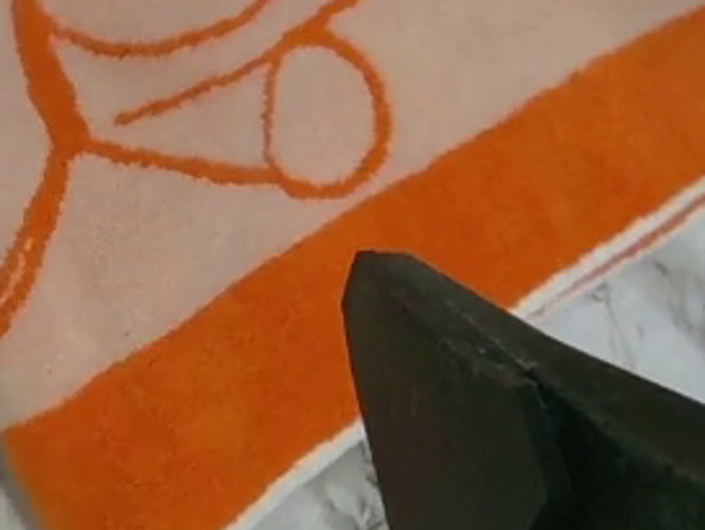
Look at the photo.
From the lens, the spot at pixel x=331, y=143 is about 0.312 m away.
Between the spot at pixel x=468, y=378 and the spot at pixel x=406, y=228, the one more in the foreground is the spot at pixel x=468, y=378.
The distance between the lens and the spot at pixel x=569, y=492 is 0.093 m.
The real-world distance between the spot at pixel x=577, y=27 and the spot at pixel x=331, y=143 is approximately 0.092 m.
